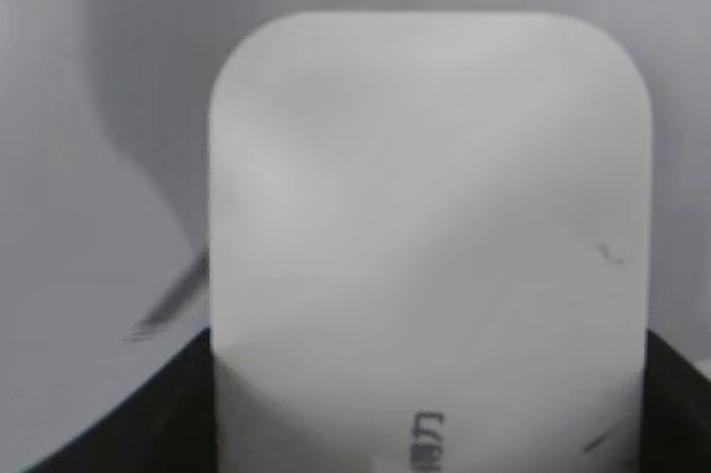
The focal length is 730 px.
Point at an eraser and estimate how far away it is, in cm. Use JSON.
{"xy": [428, 264], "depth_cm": 10.0}
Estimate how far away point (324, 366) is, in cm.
10.1
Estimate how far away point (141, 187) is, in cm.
13.4
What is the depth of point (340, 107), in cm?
9.9
